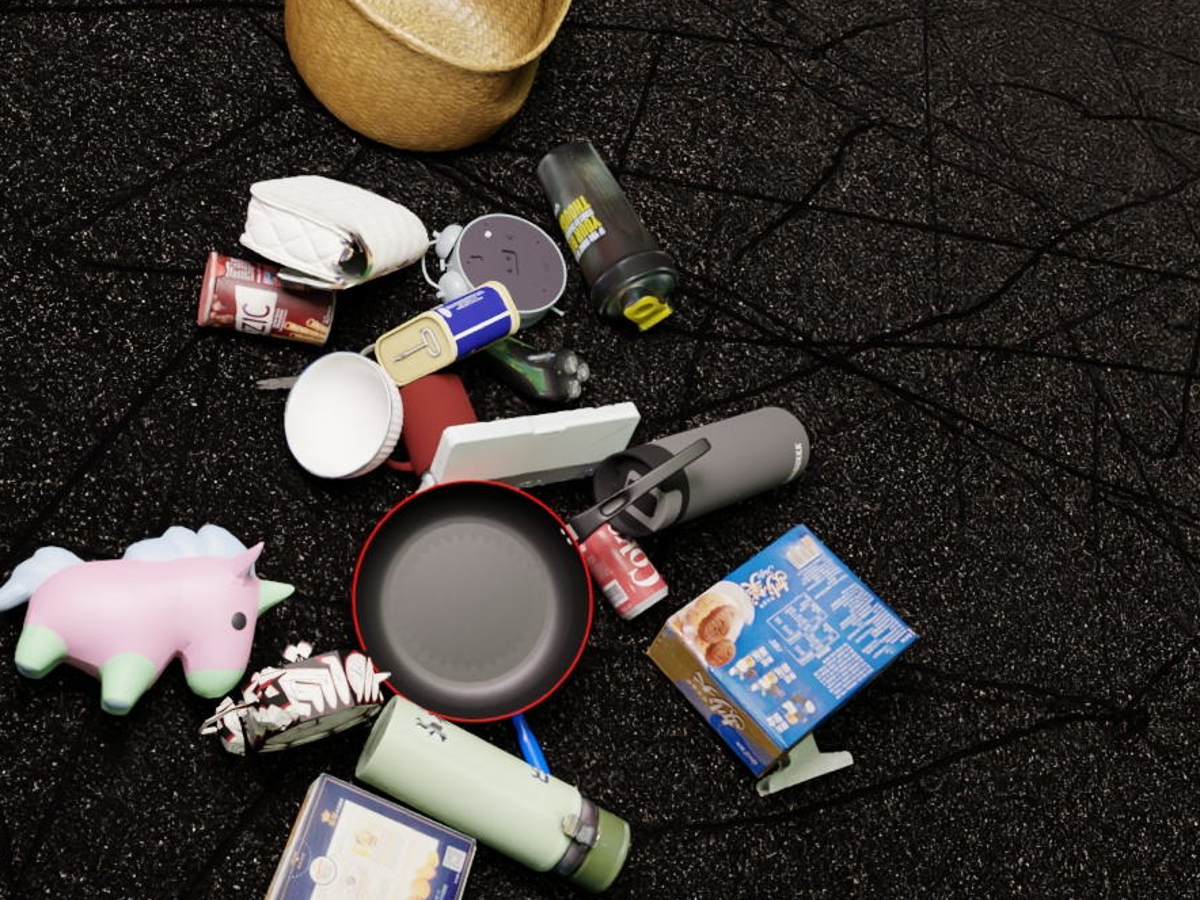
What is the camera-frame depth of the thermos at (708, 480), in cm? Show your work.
Edge pixels: (597, 498), (801, 423)
True size parallel to the image plane ≈ 21.5 cm
Apparent size = √((801 − 597)² + (498 − 423)²) = 217 px
Focal length ≈ 1250 px
Distance from the camera = focal length × true size ÷ apparent size = 1250 × 21.5 ÷ 217 = 123.8 cm
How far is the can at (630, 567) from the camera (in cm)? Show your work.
Edge pixels: (594, 531), (648, 608)
True size parallel to the image plane ≈ 9.1 cm
Apparent size = √((648 − 594)² + (608 − 531)²) = 94 px
Distance from the camera = focal length × true size ÷ apparent size = 1250 × 9.1 ÷ 94 = 121.0 cm
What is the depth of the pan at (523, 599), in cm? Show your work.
Edge pixels: (365, 653), (709, 444)
True size parallel to the image plane ≈ 35.8 cm
Apparent size = √((709 − 365)² + (653 − 444)²) = 403 px
Distance from the camera = focal length × true size ÷ apparent size = 1250 × 35.8 ÷ 403 = 111.0 cm
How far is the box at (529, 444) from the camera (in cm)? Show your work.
Edge pixels: (429, 466), (630, 438)
True size parallel to the image plane ≈ 19.1 cm
Apparent size = √((630 − 429)² + (466 − 438)²) = 203 px
Distance from the camera = focal length × true size ÷ apparent size = 1250 × 19.1 ÷ 203 = 117.6 cm
